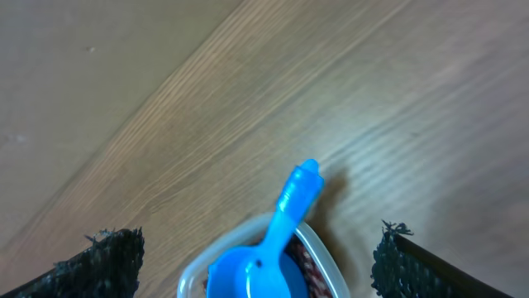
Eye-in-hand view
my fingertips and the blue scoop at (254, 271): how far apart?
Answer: 15.3 cm.
